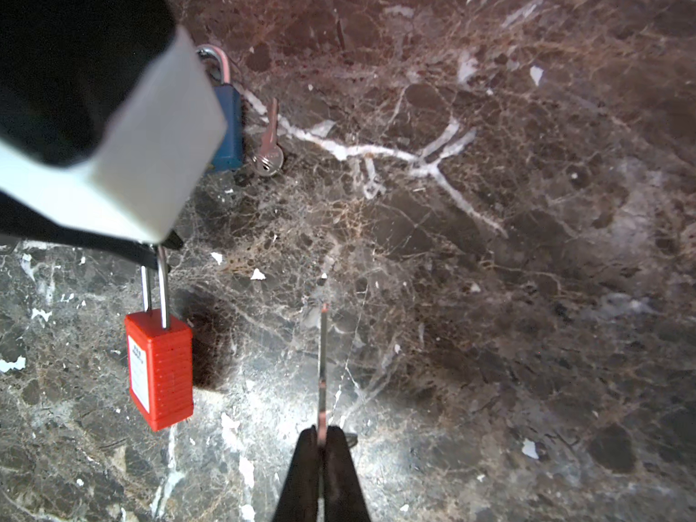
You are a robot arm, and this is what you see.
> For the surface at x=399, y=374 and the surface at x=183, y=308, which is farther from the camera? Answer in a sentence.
The surface at x=183, y=308 sits farther back.
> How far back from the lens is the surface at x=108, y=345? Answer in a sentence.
The depth is 18.4cm.
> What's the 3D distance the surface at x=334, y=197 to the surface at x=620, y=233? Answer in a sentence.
I get 12.6cm.
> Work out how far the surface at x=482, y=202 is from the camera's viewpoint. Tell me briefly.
15.4cm.
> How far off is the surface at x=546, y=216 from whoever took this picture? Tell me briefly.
Estimated at 14.8cm.
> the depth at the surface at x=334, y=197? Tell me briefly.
16.6cm.
